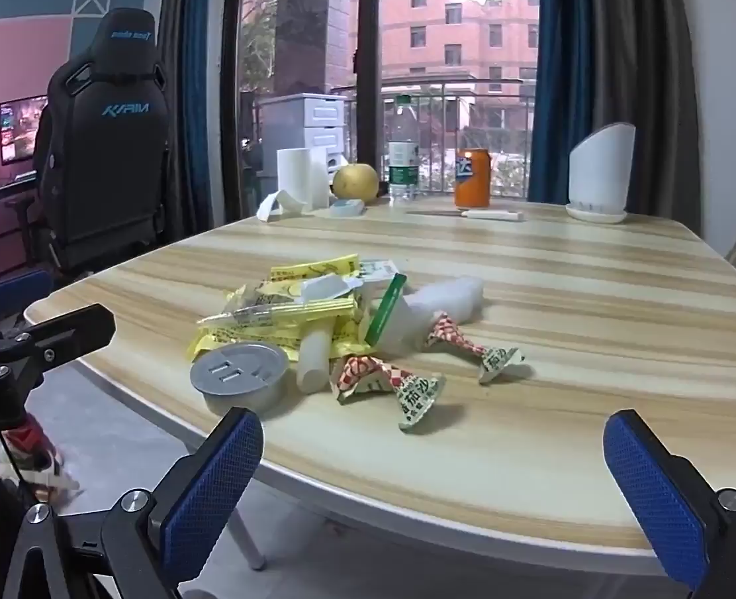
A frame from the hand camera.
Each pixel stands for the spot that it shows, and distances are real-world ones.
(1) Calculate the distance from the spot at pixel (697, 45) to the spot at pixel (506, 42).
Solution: 809 millimetres
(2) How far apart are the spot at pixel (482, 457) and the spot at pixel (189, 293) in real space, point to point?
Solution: 317 millimetres
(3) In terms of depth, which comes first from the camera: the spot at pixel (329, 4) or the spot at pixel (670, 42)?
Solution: The spot at pixel (670, 42)
